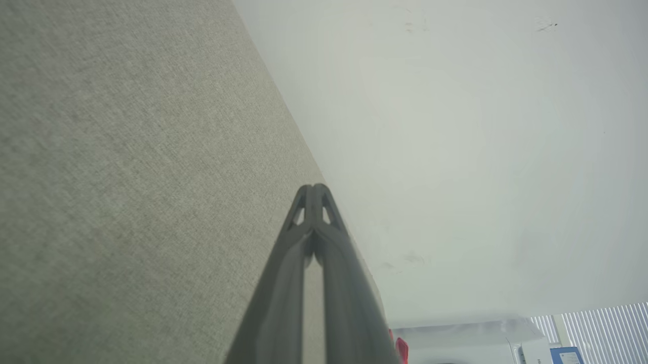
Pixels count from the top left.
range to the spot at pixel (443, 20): 0.489 metres
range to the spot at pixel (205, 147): 0.203 metres
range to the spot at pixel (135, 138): 0.154 metres
